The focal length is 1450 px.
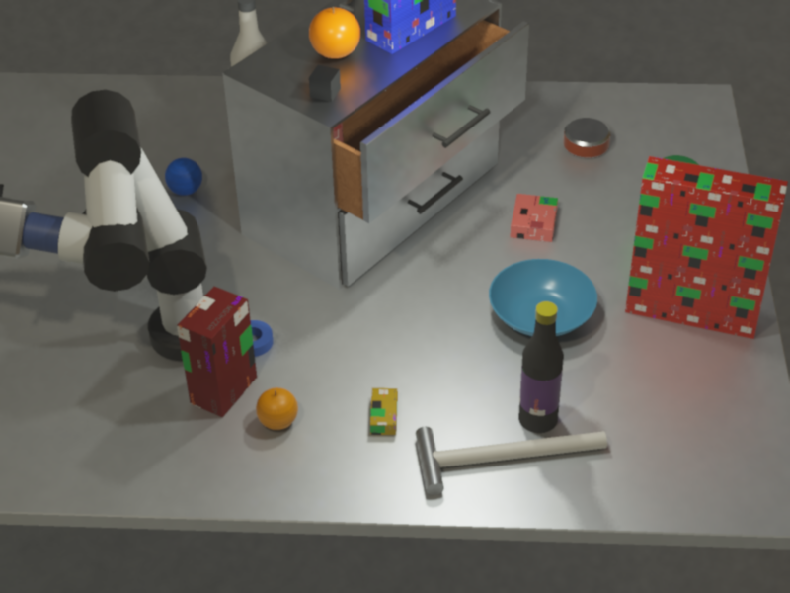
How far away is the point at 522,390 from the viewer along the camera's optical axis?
7.035 ft

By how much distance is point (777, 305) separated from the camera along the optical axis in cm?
363.5

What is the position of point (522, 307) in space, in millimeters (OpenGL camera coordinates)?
(209, -19, -2373)

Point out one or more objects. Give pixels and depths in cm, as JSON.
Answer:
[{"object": "block", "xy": [324, 83], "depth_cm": 221.4}]

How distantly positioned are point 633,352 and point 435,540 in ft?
3.215

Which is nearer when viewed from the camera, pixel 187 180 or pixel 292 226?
pixel 292 226

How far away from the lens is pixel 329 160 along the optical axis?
7.329 feet

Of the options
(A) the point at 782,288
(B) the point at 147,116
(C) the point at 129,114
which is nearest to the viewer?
(C) the point at 129,114

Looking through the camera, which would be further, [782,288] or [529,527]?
[782,288]

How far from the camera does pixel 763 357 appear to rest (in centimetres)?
229.0

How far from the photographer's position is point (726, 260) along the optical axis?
7.310ft

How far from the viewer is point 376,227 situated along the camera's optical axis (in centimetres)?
240.1

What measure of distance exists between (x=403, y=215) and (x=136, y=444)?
603 mm

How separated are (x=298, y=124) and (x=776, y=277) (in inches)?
73.56

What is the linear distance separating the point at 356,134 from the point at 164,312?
0.450 meters

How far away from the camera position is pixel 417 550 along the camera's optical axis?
311.2 centimetres

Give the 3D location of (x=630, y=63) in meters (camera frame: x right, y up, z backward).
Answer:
(0.713, 0.704, -4.404)

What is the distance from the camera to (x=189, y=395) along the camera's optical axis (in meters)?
2.224
